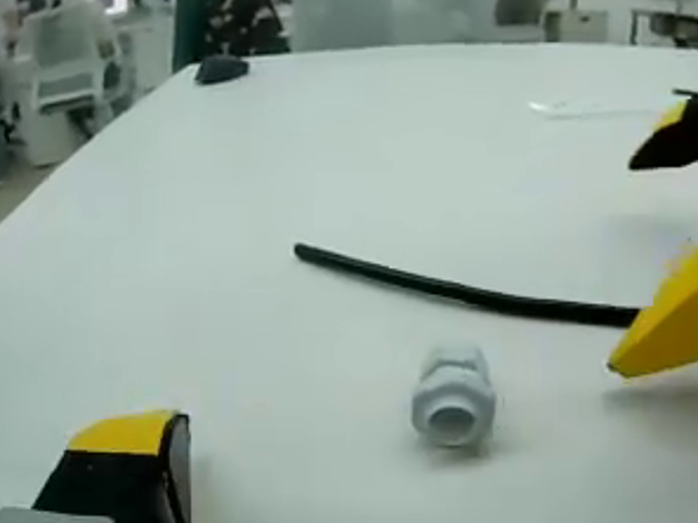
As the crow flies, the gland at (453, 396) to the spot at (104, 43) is 145 inches.
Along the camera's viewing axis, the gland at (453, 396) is 5 inches out.
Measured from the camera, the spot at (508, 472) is 5 inches away.
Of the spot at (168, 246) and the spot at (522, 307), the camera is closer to the spot at (522, 307).
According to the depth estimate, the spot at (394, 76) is 27 inches from the camera.
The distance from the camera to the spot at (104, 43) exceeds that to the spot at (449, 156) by 103 inches.
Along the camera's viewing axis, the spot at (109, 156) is 17 inches out.
